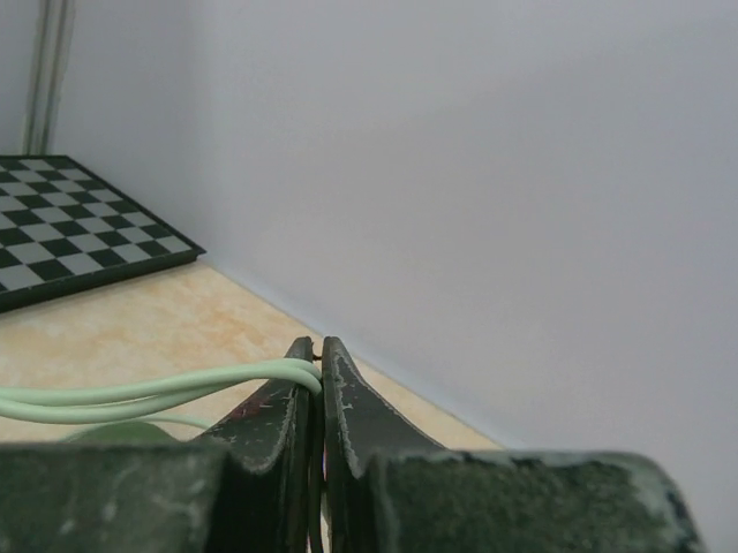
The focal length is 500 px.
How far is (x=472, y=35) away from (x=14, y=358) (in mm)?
556

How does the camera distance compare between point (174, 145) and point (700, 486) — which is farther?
point (174, 145)

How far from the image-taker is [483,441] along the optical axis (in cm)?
61.9

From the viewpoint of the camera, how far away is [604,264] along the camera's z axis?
22.22 inches

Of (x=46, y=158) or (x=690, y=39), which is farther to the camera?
(x=46, y=158)

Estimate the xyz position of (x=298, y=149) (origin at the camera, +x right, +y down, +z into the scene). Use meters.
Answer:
(-0.093, -0.165, 0.644)

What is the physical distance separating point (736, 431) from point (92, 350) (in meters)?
0.680

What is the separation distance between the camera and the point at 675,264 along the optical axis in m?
0.543

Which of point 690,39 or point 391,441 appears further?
point 690,39

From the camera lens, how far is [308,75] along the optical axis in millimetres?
616

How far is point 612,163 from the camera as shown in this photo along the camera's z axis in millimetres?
538

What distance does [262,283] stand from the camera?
700mm

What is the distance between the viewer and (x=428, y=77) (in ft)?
1.882

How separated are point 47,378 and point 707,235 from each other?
0.647 m

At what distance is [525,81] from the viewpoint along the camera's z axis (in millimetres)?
544

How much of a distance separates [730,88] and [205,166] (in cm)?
60.6

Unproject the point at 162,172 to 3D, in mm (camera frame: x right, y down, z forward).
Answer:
(-307, -155, 718)

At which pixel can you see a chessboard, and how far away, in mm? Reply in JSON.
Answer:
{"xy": [6, 236], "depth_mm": 520}
